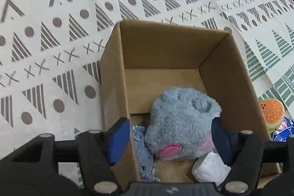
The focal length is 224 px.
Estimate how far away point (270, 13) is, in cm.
52.9
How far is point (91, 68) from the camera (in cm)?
28.7
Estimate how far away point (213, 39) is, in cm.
29.3
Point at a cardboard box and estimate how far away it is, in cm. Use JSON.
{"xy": [170, 52], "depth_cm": 29.6}
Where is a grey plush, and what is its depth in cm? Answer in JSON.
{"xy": [182, 121], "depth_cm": 21.8}
